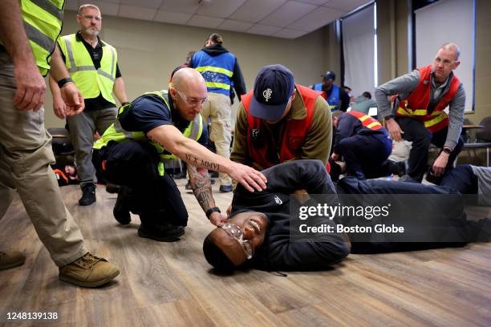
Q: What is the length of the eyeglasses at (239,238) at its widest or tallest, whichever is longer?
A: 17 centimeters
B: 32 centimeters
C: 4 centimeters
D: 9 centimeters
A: A: 17 centimeters
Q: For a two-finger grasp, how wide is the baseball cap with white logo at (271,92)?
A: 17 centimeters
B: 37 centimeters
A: A: 17 centimeters
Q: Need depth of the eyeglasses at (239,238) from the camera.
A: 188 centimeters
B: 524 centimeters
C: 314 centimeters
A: A: 188 centimeters
